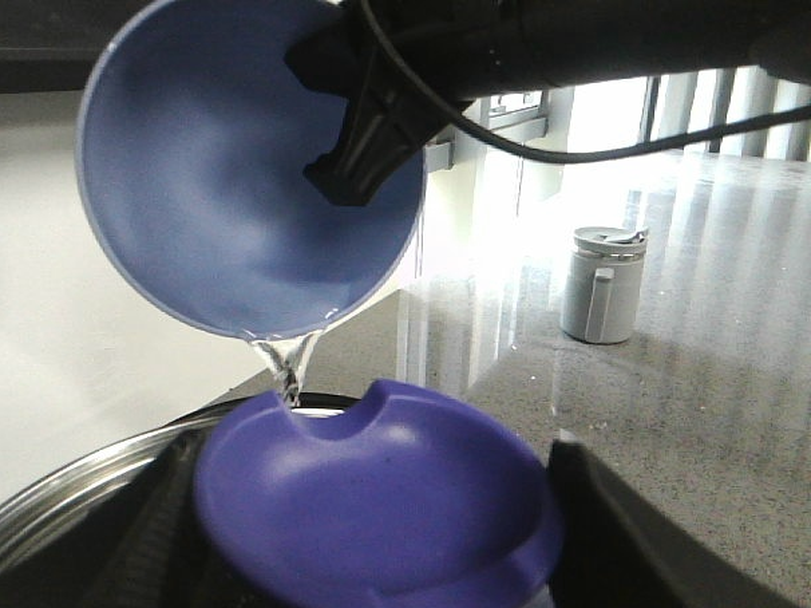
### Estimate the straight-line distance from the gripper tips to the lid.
0.007 m.

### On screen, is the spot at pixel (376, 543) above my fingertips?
No.

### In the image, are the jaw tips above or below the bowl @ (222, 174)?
Below.

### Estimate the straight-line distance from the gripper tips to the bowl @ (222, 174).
0.222 m.

